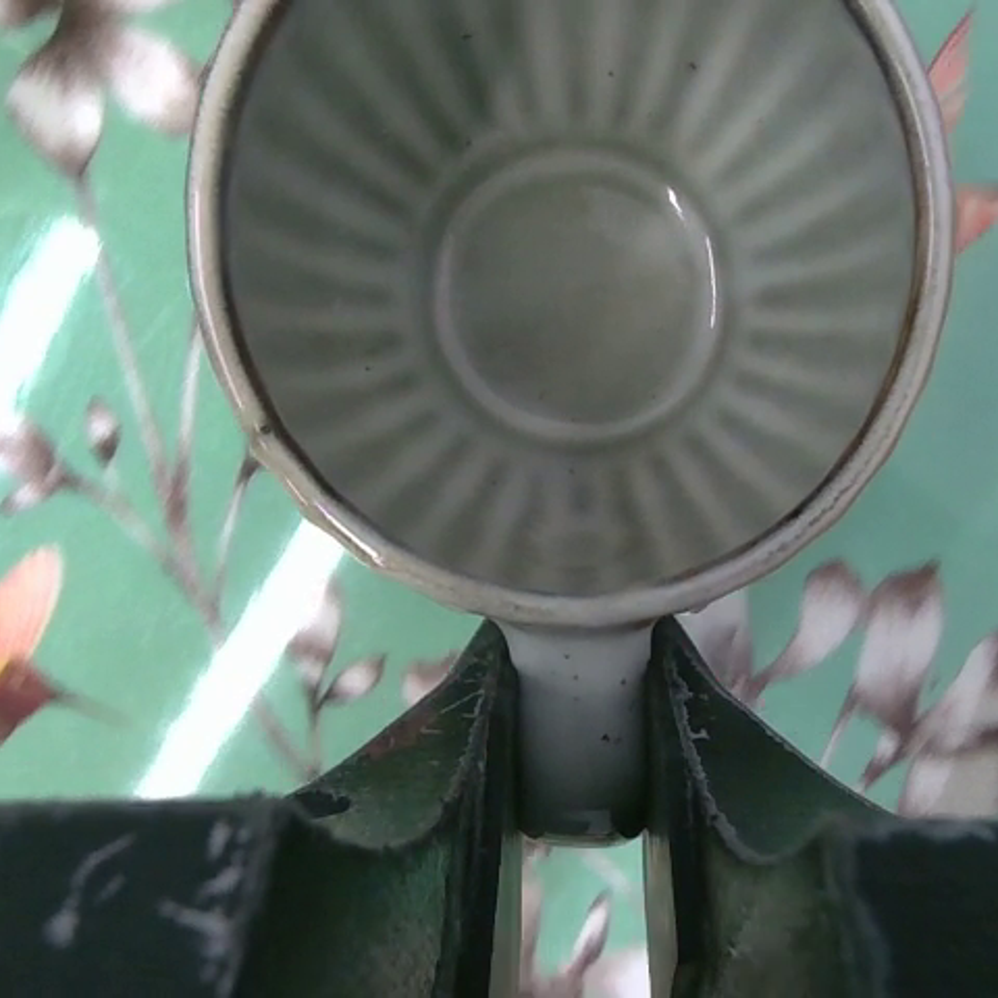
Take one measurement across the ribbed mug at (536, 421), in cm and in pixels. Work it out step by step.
True span: about 7.8 cm
Endpoints: (244, 421), (905, 421)
Apparent span = 905 - 244 = 661 px
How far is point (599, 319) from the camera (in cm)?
13.9
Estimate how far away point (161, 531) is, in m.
0.17
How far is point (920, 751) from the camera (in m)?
0.19
